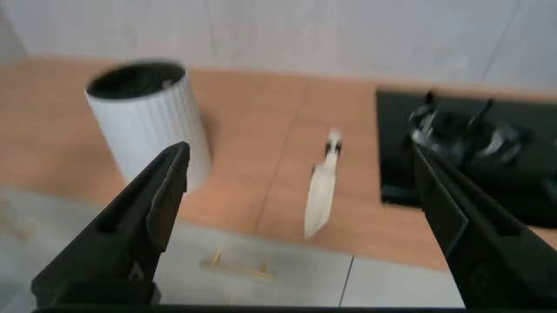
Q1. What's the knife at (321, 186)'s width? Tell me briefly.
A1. Approximately 4.1 cm.

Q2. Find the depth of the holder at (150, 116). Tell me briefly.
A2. Roughly 38.4 cm.

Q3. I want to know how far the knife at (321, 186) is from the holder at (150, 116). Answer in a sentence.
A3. The distance is about 29.4 cm.

